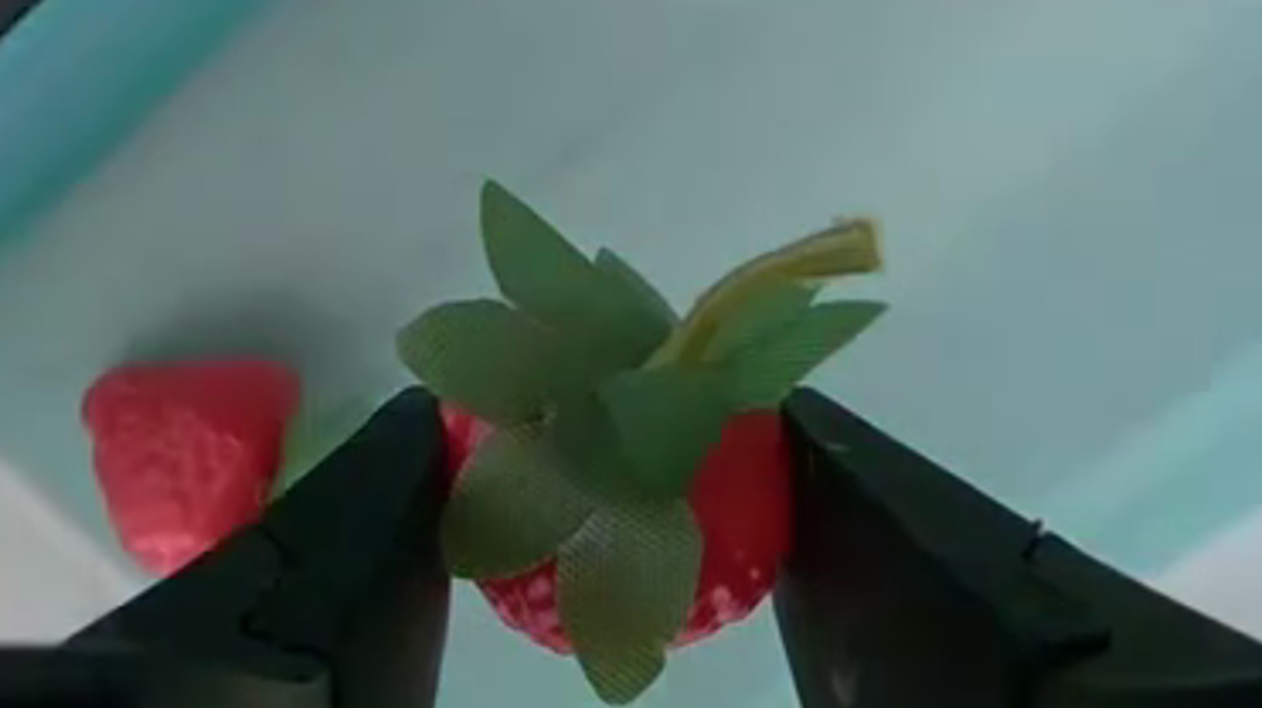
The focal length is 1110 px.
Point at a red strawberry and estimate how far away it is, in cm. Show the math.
Location: (188, 420)
Opposite edges: (96, 468), (277, 468)
Size in pixels = 277 - 96 = 181 px
True size ≈ 2.5 cm
Distance from the camera = focal length × true size / size in pixels = 1110 × 2.5 / 181 = 15.3 cm
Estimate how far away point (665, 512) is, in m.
0.089
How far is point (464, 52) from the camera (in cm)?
15.7
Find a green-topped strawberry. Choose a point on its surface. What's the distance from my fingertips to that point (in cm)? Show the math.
Where the fingertips would meet: at (615, 444), depth ≈ 11.0 cm
Green-topped strawberry: at (620, 491), depth ≈ 8.9 cm
Ahead = object depth - fingertip depth = 8.9 - 11.0 = -2.1 cm
Right of the fingertips ≈ -0.1 cm
Down from the fingertips ≈ 0.0 cm
Straight-line distance = √(ahead² + right² + down²) = √((-2.1)² + (-0.1)² + 0.0²) = 2.1 cm
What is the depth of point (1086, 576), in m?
0.069
